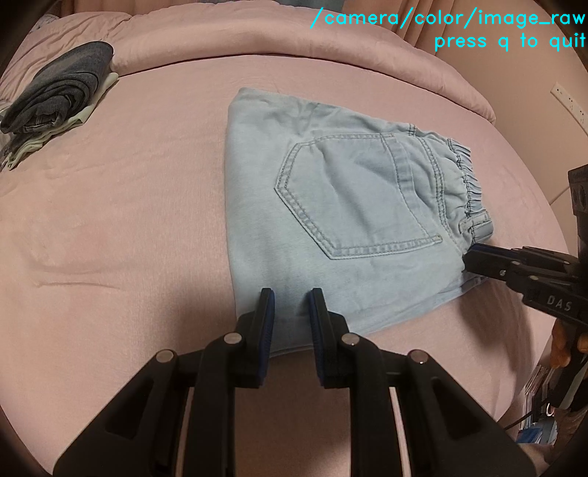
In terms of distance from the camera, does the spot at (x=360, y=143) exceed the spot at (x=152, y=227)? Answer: Yes.
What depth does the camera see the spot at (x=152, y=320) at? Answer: The camera's distance to the spot at (x=152, y=320) comes out to 117 mm.
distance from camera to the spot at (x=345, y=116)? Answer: The scene depth at the spot at (x=345, y=116) is 201 mm.
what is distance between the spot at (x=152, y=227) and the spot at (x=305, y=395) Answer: The vector from the spot at (x=152, y=227) to the spot at (x=305, y=395) has a length of 159 mm.
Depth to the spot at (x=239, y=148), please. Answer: The spot at (x=239, y=148) is at a depth of 174 mm.
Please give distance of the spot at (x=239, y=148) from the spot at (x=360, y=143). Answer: The spot at (x=239, y=148) and the spot at (x=360, y=143) sit about 105 mm from each other.
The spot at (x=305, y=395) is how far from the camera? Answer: Measured from the camera, the spot at (x=305, y=395) is 115 mm away.
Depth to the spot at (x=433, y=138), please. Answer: The distance from the camera to the spot at (x=433, y=138) is 181 mm.
